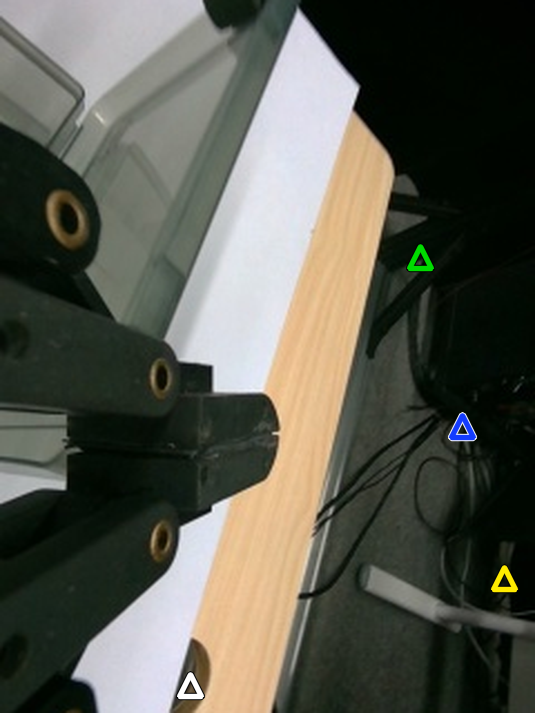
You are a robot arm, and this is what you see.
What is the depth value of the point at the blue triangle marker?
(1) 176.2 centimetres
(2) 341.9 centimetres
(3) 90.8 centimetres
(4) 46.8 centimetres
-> 1
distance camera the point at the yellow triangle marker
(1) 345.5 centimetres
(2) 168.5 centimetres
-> 2
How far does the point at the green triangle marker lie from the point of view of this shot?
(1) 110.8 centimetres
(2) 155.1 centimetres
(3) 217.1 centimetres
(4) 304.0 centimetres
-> 2
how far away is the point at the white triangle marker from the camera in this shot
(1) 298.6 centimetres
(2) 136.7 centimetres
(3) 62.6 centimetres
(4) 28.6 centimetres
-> 4
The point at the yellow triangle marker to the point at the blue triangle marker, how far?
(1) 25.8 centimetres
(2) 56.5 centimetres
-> 2
